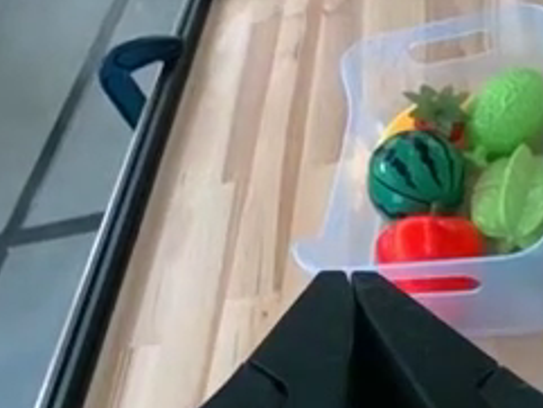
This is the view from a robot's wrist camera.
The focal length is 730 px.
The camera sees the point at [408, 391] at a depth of 7.2 centimetres.
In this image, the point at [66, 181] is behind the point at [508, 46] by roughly 155.6 centimetres.
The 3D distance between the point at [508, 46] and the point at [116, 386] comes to 37.5 centimetres.
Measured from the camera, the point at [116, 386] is 49.1 centimetres away.
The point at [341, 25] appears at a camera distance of 66.0 centimetres.
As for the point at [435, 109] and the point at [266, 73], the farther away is the point at [266, 73].
